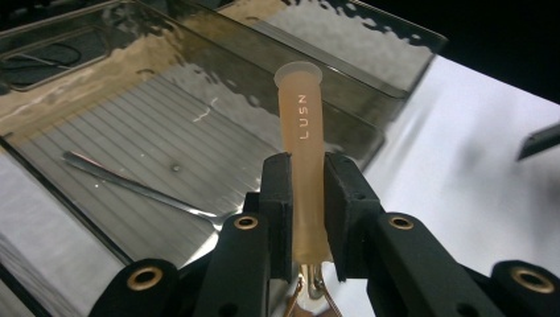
**Report the depth value at the spot at pixel (48, 178). No need to be exact. Say it as you would aloud.**
Twenty-two centimetres

**How far away does the spot at pixel (238, 156) sit from the point where this was shot? No need to be exact. Say it as you would aloud.**
Twenty-six centimetres

**Is the spot at pixel (29, 152) less than 40 centimetres out from the lens?**
Yes

**Q: distance between the spot at pixel (29, 152) and the spot at pixel (304, 101)? No need to be exact. Say it as you would aloud.**
Twenty-five centimetres

**How far back from the lens is the spot at pixel (127, 107)? No need to be exact. Say it as you would aloud.**
Twenty-seven centimetres

